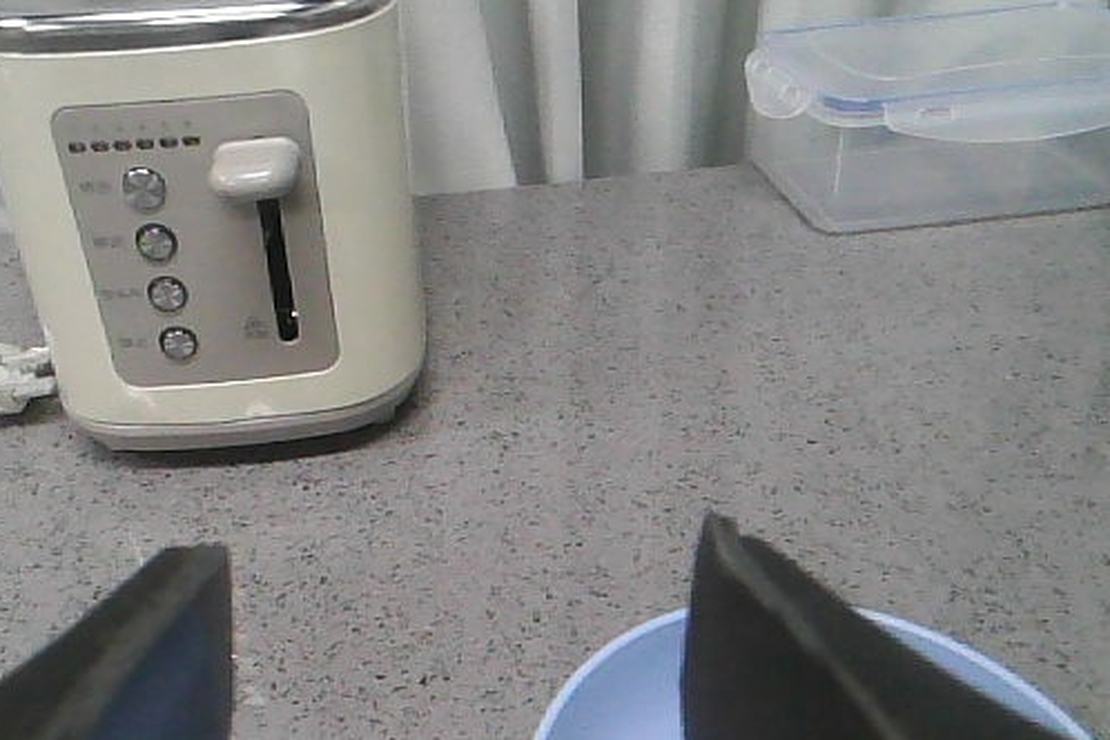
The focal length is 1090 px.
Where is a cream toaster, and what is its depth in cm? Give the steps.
Location: (179, 54)
Opposite edges: (2, 185), (404, 151)
Span in the image = sqrt((404 - 2)^2 + (185 - 151)^2) = 403 px
Real span: about 13.9 cm
Depth = focal length * real span / span in the image = 1090 * 13.9 / 403 = 37.6 cm
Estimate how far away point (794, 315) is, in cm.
51.6
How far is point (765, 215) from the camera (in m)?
0.606
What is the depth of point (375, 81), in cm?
37.3
